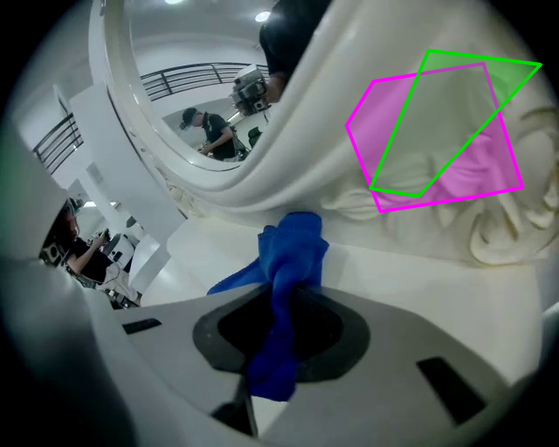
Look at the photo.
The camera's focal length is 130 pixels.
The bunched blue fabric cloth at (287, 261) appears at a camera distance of ninety-nine millimetres.
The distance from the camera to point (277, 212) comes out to one hundred forty-seven millimetres.
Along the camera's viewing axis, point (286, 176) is ninety-three millimetres out.
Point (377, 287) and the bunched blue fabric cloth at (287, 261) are eighty millimetres apart.
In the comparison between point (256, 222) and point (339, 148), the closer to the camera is point (339, 148).
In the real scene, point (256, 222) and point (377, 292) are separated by one hundred seventy-three millimetres, point to point.
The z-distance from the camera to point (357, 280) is one hundred two millimetres.
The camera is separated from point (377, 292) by eighty-seven millimetres.
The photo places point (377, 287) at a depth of ninety millimetres.
